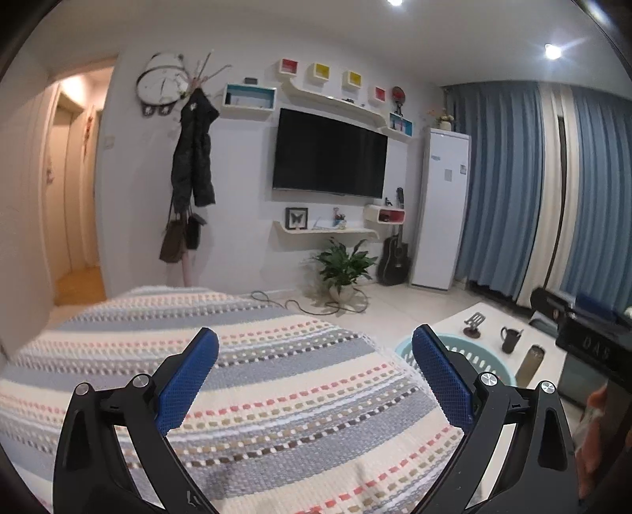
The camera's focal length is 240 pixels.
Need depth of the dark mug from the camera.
2.5 ft
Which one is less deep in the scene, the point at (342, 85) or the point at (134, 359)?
The point at (134, 359)
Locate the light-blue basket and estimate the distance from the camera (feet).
(480, 362), 1.4 ft
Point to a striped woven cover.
(237, 380)
